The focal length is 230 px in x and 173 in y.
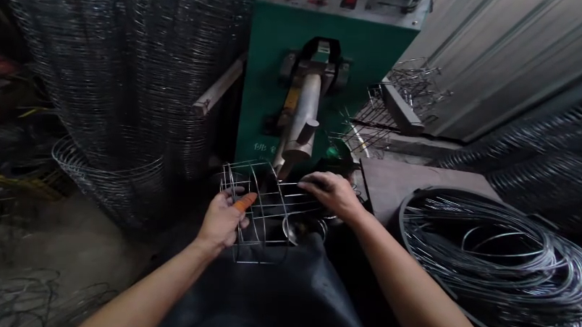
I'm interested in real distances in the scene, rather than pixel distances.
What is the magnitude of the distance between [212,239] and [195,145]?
0.58 m

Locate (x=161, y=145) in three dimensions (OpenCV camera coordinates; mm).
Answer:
(-439, -79, 722)

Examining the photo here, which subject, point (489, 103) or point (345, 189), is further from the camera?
point (489, 103)

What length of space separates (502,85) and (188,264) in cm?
168.3

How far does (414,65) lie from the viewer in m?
1.07

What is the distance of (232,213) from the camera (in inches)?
13.98

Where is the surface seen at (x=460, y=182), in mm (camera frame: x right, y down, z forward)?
(564, 75, 882)

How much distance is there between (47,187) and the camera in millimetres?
846

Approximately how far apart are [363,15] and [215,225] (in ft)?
1.93

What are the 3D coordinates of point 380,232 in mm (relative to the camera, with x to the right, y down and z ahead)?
(123, 127, 371)

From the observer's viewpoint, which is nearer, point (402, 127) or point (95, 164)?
point (402, 127)

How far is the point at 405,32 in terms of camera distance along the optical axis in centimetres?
46.2

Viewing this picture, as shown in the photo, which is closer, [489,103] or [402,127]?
[402,127]

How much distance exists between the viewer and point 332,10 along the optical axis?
424mm

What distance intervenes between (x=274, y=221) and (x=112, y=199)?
23.84 inches

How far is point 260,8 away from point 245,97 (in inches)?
12.11

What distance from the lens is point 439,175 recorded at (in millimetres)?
887

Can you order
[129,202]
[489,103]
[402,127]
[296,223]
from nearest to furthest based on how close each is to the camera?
[402,127], [129,202], [296,223], [489,103]

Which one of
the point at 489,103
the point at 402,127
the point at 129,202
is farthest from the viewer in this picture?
the point at 489,103

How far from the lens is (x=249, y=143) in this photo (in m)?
0.86

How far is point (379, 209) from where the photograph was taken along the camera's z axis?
72.7cm

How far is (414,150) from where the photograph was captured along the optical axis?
5.695 ft

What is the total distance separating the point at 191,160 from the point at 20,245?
30.62 inches
